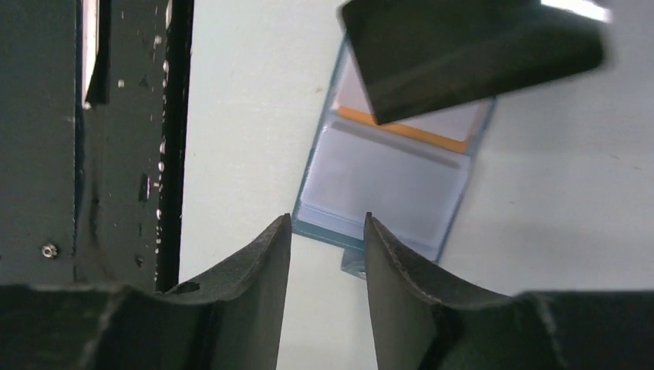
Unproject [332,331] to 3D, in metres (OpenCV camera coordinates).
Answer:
(0.002, 0.104, 0.237)

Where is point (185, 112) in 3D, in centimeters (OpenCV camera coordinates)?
(-9.8, -4.9, 22.6)

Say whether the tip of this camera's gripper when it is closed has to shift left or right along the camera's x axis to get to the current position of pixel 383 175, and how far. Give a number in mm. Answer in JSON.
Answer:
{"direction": "right", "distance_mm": 36}

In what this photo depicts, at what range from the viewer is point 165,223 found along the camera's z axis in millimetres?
233

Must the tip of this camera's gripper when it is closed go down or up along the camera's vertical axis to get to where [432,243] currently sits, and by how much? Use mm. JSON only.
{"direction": "down", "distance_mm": 22}

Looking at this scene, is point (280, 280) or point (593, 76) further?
point (593, 76)

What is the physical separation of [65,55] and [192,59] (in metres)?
0.08

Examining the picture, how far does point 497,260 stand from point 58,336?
0.24 meters

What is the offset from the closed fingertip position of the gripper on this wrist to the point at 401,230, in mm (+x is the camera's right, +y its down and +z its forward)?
(48, 12, 66)

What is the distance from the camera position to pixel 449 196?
0.21 meters

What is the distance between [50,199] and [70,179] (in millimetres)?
21

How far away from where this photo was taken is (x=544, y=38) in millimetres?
99

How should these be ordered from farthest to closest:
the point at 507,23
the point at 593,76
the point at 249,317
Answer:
1. the point at 593,76
2. the point at 507,23
3. the point at 249,317

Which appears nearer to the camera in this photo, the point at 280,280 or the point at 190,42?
the point at 280,280

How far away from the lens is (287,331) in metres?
0.24

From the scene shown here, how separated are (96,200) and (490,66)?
0.25 meters

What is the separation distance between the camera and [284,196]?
0.23 m

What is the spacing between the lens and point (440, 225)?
0.704 feet

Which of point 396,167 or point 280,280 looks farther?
point 396,167

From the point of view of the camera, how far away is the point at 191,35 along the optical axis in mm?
219

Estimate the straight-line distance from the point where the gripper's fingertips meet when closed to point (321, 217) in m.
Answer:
0.07

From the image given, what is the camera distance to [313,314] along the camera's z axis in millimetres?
236

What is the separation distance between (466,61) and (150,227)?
0.728ft

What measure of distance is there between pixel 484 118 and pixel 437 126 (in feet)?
0.10

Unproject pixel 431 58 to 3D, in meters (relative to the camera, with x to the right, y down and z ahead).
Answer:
(0.037, -0.047, 0.122)

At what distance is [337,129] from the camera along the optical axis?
210mm

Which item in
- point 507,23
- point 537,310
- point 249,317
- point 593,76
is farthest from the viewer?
point 593,76
